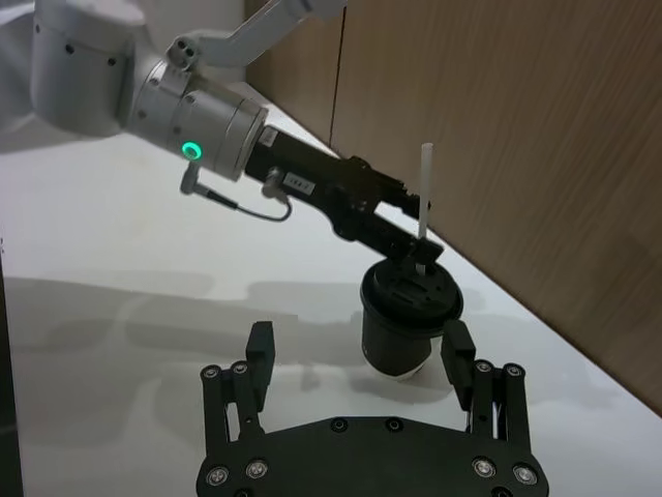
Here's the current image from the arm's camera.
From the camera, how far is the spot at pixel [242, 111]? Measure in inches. Looks like 11.5 in.
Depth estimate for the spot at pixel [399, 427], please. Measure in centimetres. Approximately 12.0 cm.
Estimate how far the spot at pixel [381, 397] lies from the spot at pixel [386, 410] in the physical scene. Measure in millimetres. I get 13 mm.
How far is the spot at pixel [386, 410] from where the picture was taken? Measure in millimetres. Roughly 375 mm from the viewpoint.
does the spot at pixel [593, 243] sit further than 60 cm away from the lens no
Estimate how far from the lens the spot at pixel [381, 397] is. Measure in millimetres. I'd estimate 383 mm.
